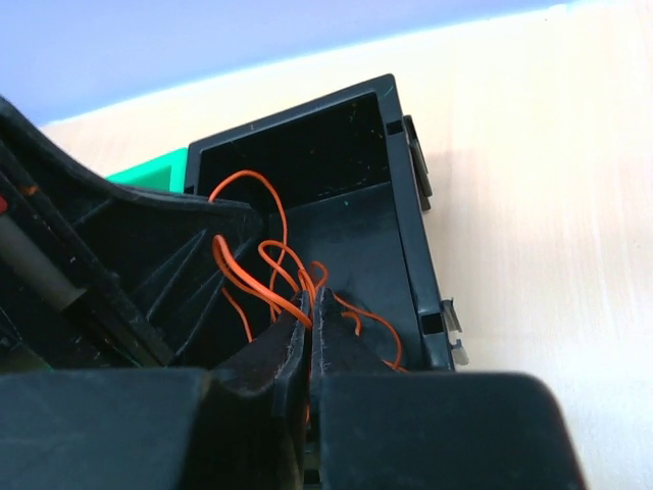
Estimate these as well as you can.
Query: Give me the depth of the spot at pixel <398, 44>. (Unit: mm) Leave out the unit.
Result: 304
Query: Tell me which of the spot at pixel <117, 66> and the spot at pixel <117, 180> sits nearer to the lens.
Result: spot at pixel <117, 180>
Query: Where along the depth axis is the spot at pixel <492, 119>, counting from the camera? (Unit: mm) Leave out the unit.
Result: 249
Query: Is the camera more than 40 millimetres away from the spot at pixel <53, 467>?
Result: No.
